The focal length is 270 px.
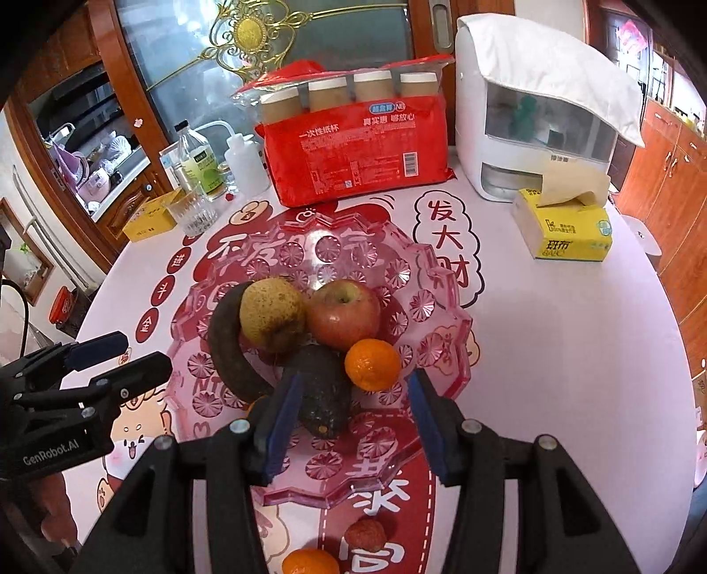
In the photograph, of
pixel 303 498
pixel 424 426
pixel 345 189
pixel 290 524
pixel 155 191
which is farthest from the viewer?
pixel 155 191

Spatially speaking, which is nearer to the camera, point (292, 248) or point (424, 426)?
point (424, 426)

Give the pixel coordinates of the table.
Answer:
(575, 353)

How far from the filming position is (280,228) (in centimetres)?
28.8

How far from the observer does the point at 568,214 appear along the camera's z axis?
253 mm

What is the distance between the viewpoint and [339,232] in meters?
0.280

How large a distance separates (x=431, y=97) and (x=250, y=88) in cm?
25.5

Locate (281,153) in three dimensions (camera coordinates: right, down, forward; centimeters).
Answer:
(-10.4, -21.4, 33.2)

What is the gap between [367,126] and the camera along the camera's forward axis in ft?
1.032

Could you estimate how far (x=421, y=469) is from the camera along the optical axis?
0.192 m

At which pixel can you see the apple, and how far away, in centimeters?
(343, 314), 22.1 centimeters

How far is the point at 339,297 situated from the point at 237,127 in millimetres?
525

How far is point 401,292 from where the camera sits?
25.2 cm

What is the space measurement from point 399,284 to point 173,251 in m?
0.434

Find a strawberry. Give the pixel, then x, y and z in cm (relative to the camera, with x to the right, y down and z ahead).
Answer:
[365, 534], at (0.8, 17.3, 14.7)

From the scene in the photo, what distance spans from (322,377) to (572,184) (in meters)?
0.362

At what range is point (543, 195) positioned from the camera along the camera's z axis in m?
0.254

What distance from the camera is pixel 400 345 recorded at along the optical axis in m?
0.238

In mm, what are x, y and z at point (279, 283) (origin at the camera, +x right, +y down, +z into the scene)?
(-67, -19, 237)

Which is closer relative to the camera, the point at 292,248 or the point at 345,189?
the point at 292,248
